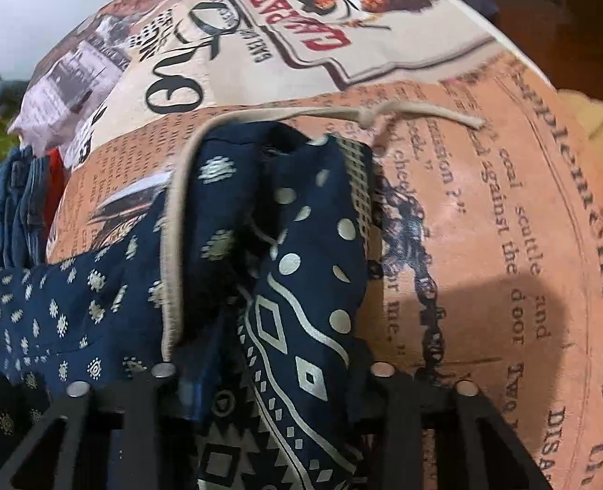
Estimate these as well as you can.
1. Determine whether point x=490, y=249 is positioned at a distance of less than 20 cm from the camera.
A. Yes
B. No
A
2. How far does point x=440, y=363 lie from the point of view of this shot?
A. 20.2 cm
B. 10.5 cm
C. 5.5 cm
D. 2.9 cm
B
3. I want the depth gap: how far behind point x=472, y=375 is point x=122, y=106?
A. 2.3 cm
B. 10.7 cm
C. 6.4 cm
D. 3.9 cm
B
